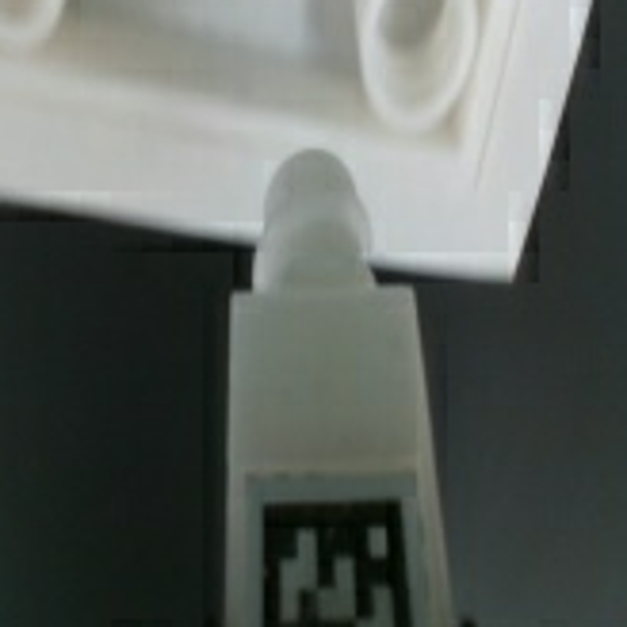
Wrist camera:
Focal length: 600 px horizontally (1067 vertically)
**I'm wondering how far the spot at pixel (212, 575) is from the spot at pixel (518, 491). (Unit: centimetres) Just the number.**
15.6

**I'm wondering how far the spot at pixel (97, 5) is from the spot at pixel (55, 437). (Unit: centimetres) Just the number.**
12.4

**I'm wondering how far the spot at pixel (124, 334) is from the spot at pixel (422, 47). (Unit: centimetres) Just the number.**
13.6

